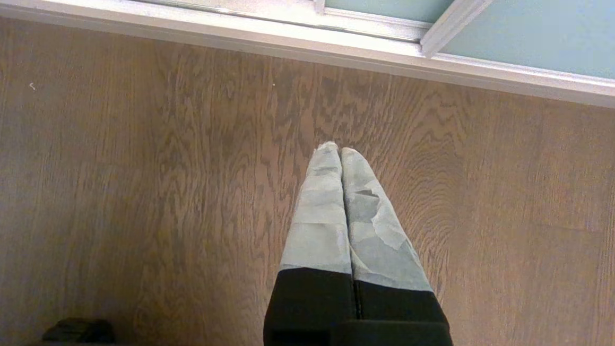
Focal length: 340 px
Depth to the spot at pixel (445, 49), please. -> 49.7 centimeters
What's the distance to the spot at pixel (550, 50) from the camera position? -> 44.7 centimeters
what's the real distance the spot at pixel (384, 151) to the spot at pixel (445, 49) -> 19.6 centimeters
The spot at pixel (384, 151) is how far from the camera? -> 61.5 centimeters
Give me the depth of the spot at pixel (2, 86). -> 59.2 centimeters
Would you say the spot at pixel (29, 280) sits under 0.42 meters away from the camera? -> No
